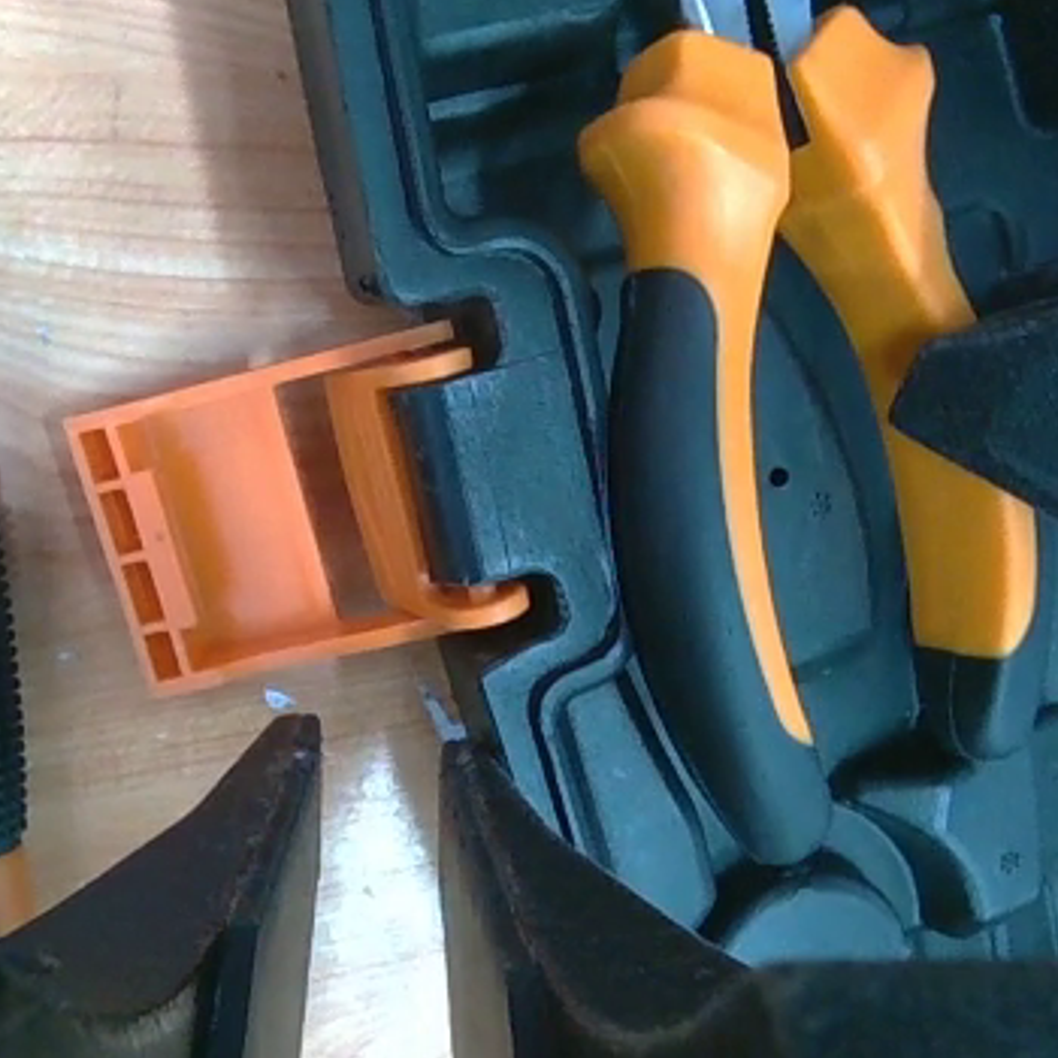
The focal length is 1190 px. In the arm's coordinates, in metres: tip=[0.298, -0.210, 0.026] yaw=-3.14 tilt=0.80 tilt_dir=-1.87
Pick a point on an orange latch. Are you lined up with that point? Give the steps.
Orange latch: at (231, 545)
Where the gripper would land if lowered straight down: (346, 730)
Gap right in the picture ≈ -0.018 m
Gap up in the picture ≈ 0.026 m
Picture right, in the arm's axes = (cos(yaw), sin(yaw)) = (cos(-3.14), sin(-3.14)) = (-1.000, -0.002)
Picture up, in the arm's axes = (-sin(yaw), cos(yaw)) = (0.002, -1.000)
Move = gap right × picture right + gap up × picture up = -0.018 × (-1.000, -0.002) + 0.026 × (0.002, -1.000) = (0.018, -0.026) m
Goal = tip + move = (0.298, -0.210) + (0.018, -0.026) = (0.316, -0.236) m
Distance to move = √(0.018² + (-0.026)²) = 0.032 m
Lined up (within 0.02 m)? 0.032 ≥ 0.02, so no
